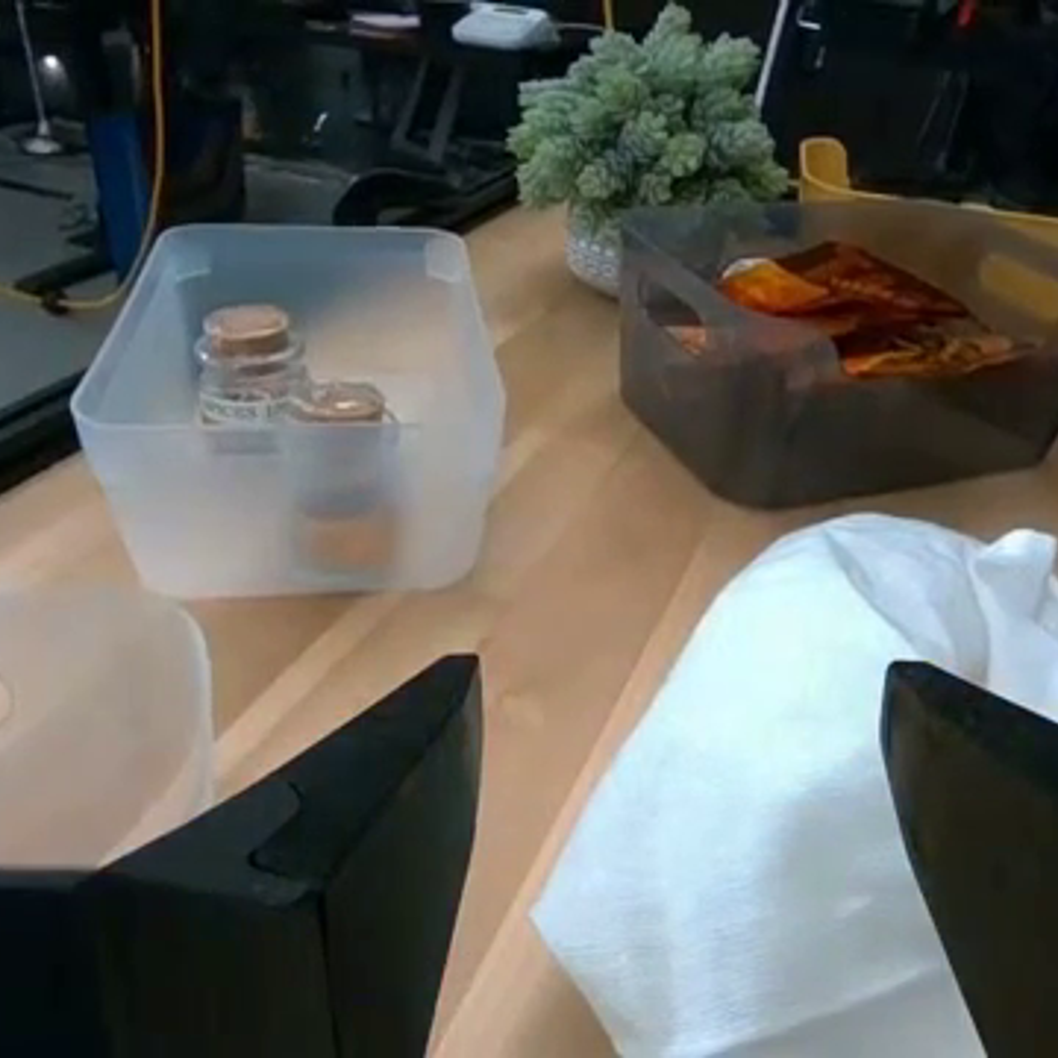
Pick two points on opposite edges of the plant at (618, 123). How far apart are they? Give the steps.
Physical span ≈ 12.6 cm
Edge pixels: (513, 147), (748, 95)
Apparent span = √((748 − 513)² + (147 − 95)²) = 241 px
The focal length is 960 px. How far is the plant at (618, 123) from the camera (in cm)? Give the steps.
Distance from the camera = focal length × physical span ÷ apparent span = 960 × 12.6 ÷ 241 = 50.2 cm
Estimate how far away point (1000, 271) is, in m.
0.48
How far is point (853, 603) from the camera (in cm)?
20.6
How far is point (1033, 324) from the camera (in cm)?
46.3
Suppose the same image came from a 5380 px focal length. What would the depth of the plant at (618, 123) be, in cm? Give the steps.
Distance from the camera = focal length × physical span ÷ apparent span = 5380 × 12.6 ÷ 241 = 281.3 cm
